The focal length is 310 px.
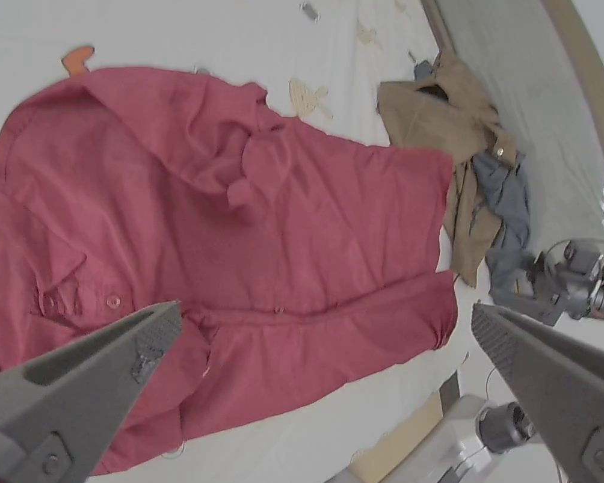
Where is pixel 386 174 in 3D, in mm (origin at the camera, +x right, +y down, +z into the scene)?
(75, -58, 267)

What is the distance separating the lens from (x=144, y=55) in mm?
169

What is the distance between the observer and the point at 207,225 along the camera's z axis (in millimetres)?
183

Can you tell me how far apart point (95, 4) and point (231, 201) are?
16.9cm

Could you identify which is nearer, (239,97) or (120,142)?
(120,142)

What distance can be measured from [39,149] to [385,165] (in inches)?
10.11

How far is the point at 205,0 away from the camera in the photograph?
19.5cm

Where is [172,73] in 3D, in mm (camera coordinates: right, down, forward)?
(-85, -102, 170)

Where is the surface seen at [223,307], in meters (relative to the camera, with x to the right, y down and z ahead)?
(-0.045, 0.039, 0.184)

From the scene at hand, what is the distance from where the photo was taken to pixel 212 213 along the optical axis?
0.608 ft

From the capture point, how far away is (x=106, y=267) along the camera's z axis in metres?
0.150

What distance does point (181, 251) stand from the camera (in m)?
0.174

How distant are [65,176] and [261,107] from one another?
5.35 inches

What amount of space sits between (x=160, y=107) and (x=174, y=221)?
6.9 centimetres

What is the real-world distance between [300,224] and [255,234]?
0.034 metres

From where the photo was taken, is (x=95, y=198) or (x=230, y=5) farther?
(x=230, y=5)

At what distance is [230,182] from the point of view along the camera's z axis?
0.190 metres

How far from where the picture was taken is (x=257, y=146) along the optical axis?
0.202m

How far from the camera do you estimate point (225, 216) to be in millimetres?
190

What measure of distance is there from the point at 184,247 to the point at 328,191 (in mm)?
109

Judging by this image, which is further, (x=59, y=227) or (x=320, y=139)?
(x=320, y=139)
